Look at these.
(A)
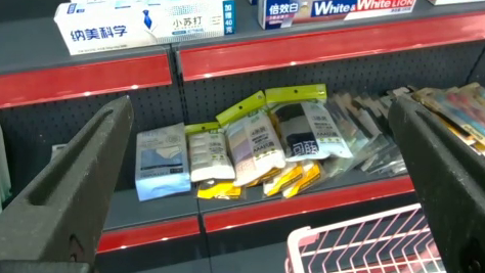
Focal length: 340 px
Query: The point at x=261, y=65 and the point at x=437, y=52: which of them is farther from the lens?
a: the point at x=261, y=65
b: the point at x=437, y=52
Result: b
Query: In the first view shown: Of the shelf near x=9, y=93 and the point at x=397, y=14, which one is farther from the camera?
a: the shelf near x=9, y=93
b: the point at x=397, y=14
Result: b
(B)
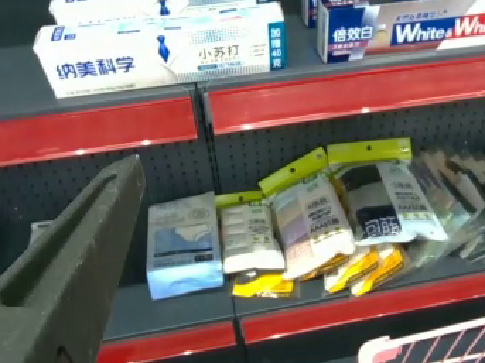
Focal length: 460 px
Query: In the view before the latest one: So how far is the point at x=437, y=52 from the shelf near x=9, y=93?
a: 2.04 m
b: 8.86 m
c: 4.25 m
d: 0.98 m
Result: d
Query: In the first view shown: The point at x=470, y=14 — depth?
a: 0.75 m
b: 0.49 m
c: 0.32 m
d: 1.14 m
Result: b
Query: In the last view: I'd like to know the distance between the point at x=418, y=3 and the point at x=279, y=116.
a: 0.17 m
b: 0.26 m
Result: a
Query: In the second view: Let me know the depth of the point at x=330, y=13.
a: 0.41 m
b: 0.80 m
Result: a
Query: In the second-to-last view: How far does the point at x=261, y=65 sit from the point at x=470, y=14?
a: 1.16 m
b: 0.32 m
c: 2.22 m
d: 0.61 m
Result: b
